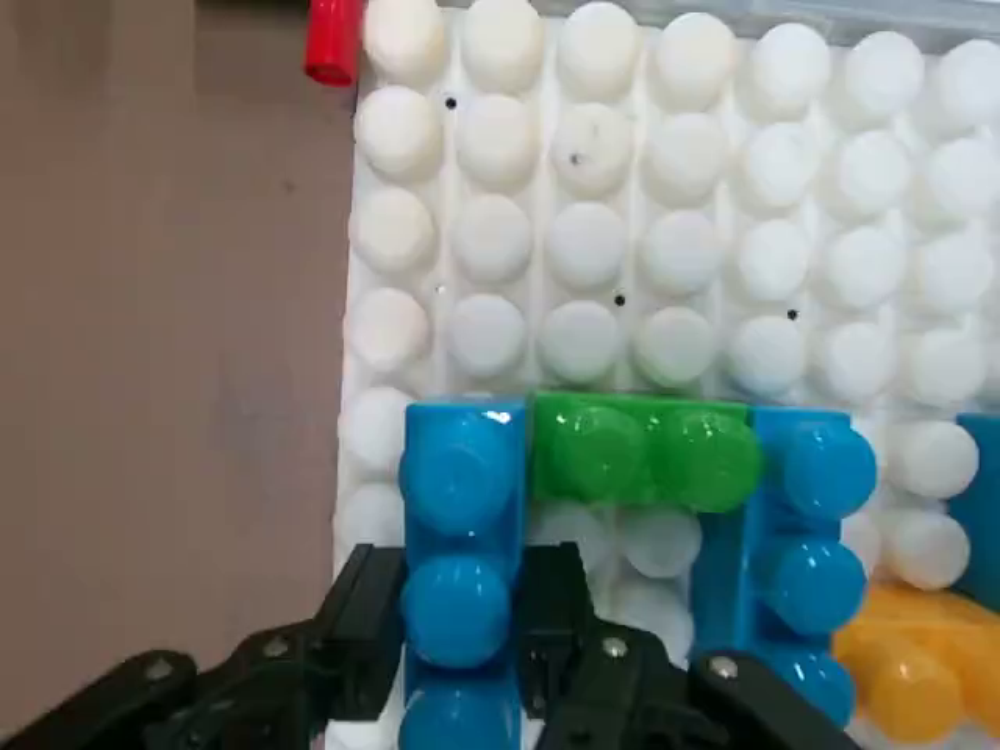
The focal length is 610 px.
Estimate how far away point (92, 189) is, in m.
0.220
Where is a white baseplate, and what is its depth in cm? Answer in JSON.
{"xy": [644, 246], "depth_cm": 19.7}
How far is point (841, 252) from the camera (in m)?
0.199
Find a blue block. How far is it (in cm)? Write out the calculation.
Position in the image: (775, 578)
Edge pixels: (700, 554), (863, 571)
Size in the image = √((863 − 700)² + (571 − 554)²) = 164 px
Real size ≈ 4.9 cm
Depth = focal length × real size ÷ size in the image = 610 × 4.9 ÷ 164 = 18.2 cm
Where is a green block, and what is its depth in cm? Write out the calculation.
Position in the image: (610, 449)
Edge pixels: (643, 503), (650, 397)
Size in the image = √((650 − 643)² + (503 − 397)²) = 106 px
Real size ≈ 3.0 cm
Depth = focal length × real size ÷ size in the image = 610 × 3.0 ÷ 106 = 17.3 cm
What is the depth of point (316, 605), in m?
0.230
